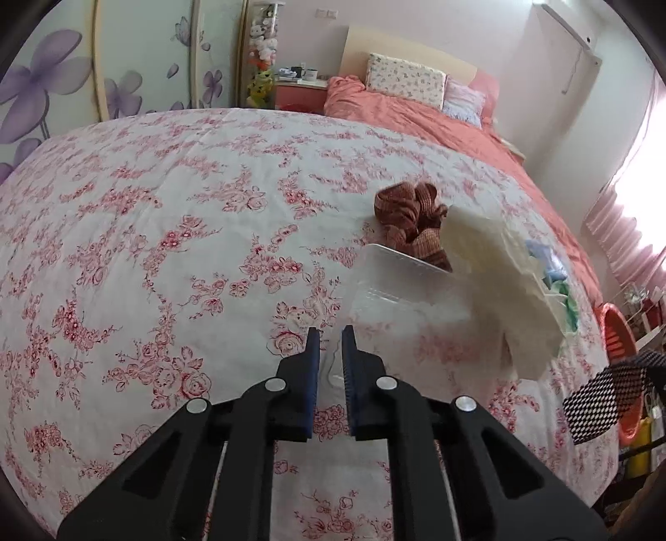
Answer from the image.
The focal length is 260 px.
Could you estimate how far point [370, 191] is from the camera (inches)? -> 9.6
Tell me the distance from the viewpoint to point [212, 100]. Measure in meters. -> 1.433
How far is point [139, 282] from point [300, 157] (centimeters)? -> 20.6
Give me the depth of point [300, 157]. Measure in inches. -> 10.4
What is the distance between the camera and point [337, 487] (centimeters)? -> 9.4
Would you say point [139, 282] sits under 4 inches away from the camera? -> no
